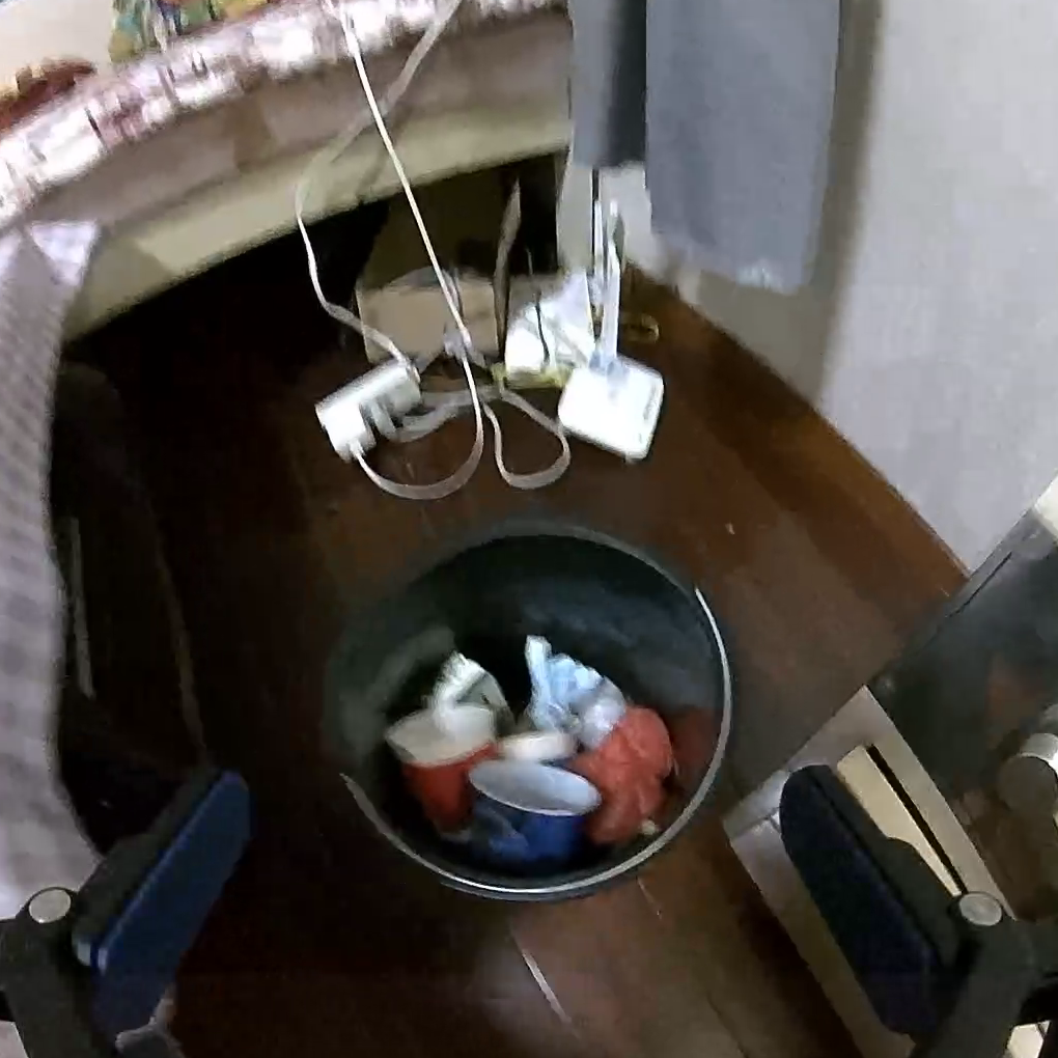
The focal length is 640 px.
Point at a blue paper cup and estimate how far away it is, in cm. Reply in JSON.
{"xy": [531, 813], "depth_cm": 35.9}
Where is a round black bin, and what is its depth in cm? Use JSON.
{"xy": [577, 588], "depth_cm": 46.4}
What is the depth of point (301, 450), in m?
0.81
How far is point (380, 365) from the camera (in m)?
0.89
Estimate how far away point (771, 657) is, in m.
0.62
